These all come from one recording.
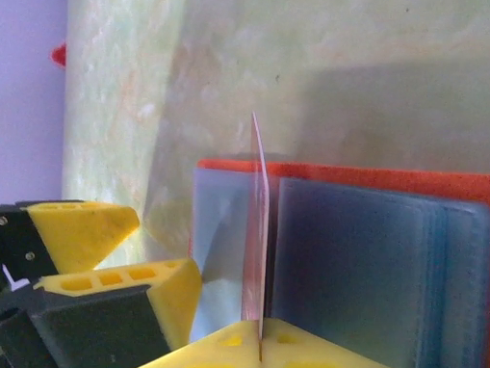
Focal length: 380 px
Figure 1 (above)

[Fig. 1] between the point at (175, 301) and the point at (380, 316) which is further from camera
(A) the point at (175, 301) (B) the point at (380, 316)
(A)
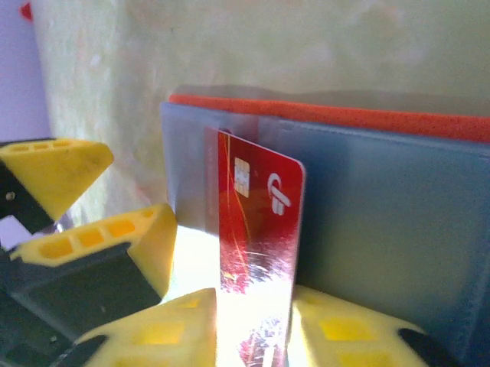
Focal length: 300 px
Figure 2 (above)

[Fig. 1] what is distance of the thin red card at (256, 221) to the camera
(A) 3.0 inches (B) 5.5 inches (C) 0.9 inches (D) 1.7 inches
(B)
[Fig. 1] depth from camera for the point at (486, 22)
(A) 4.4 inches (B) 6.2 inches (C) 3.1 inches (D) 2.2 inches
(C)
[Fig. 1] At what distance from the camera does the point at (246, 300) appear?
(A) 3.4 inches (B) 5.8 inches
(B)
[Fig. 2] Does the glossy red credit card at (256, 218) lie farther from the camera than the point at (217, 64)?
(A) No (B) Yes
(A)
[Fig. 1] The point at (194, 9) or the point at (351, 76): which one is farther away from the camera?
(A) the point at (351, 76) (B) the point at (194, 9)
(B)
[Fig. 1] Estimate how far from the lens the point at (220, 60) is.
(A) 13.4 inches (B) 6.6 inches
(B)
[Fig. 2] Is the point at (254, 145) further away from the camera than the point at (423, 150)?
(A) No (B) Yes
(B)
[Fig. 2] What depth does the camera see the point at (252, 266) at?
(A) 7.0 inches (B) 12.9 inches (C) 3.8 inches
(C)
